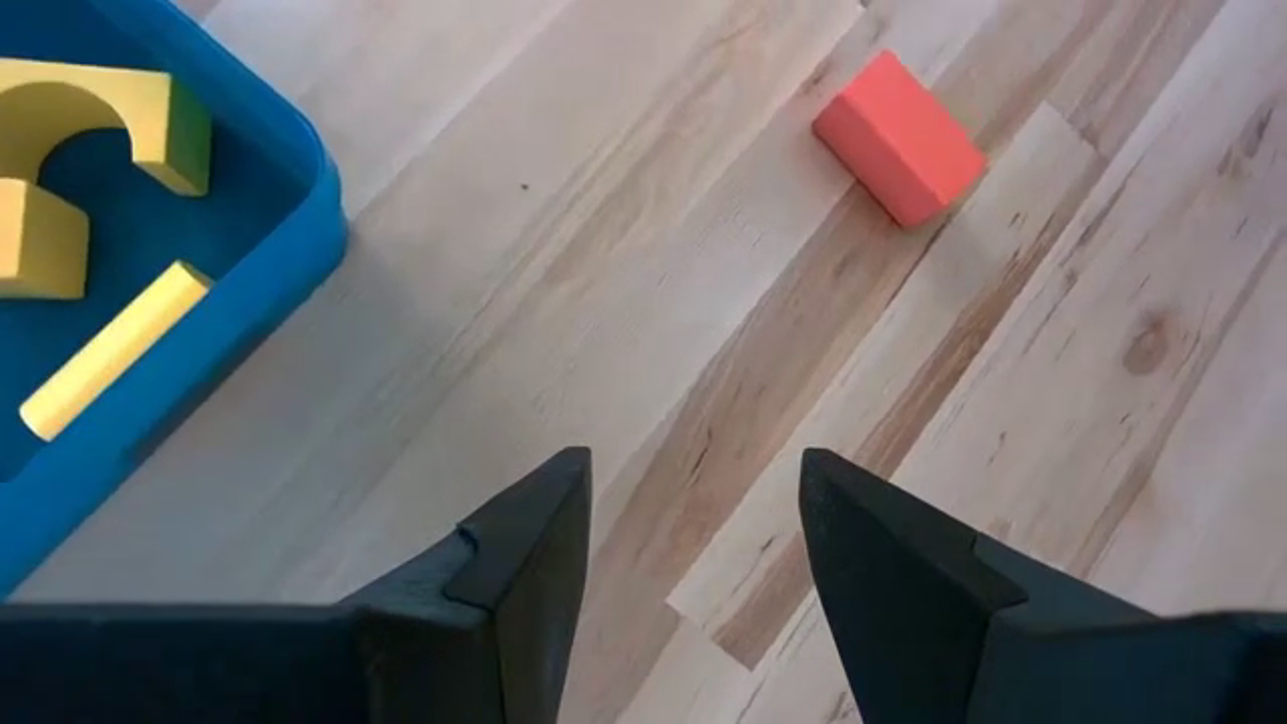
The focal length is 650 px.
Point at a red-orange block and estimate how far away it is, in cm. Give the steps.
Pixel: (887, 127)
Edges: (847, 87), (954, 199)
Size in pixels = sqrt((954 - 847)**2 + (199 - 87)**2) = 155 px
True size ~ 6.0 cm
Depth = focal length * true size / size in pixels = 650 * 6.0 / 155 = 25.2 cm
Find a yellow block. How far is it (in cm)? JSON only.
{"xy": [157, 308], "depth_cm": 19.5}
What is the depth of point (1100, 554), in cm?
28.1
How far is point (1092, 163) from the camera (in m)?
0.30
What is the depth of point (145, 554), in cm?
21.5
